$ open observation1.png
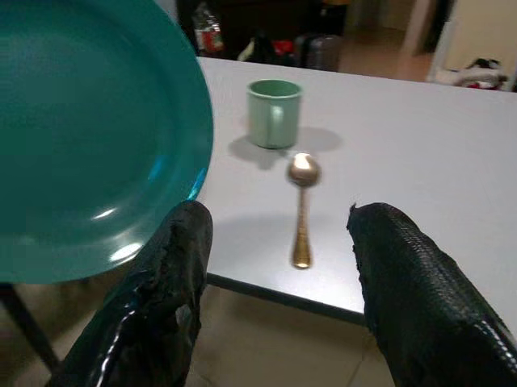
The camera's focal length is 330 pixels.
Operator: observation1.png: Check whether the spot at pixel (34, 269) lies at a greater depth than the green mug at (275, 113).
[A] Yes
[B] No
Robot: B
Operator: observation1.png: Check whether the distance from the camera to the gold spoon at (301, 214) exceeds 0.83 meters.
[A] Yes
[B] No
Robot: B
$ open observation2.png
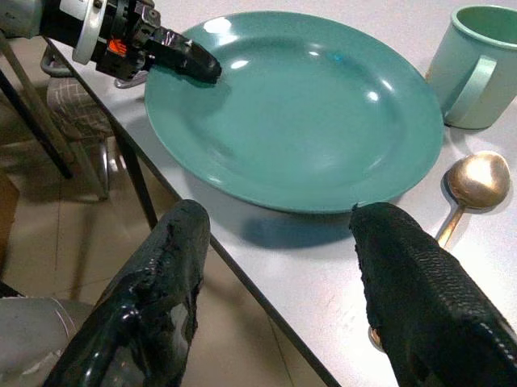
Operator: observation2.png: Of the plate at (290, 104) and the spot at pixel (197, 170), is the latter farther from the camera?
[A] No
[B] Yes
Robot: A
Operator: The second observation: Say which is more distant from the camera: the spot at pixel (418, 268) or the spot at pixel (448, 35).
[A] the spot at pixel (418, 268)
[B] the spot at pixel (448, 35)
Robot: B
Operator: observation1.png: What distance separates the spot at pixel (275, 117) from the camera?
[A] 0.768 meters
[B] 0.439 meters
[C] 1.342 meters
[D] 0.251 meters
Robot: B
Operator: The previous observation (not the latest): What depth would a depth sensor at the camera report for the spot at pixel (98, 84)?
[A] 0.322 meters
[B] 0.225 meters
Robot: B
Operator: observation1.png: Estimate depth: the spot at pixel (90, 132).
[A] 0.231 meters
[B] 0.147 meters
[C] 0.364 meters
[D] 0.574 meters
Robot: A
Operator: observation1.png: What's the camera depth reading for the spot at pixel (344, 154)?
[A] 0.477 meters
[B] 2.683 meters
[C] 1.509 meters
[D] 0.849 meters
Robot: A
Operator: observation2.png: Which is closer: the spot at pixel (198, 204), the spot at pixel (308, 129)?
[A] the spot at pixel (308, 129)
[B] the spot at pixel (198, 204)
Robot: B
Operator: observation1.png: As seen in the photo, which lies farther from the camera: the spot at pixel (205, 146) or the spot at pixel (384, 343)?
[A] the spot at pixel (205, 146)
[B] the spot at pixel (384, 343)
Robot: A
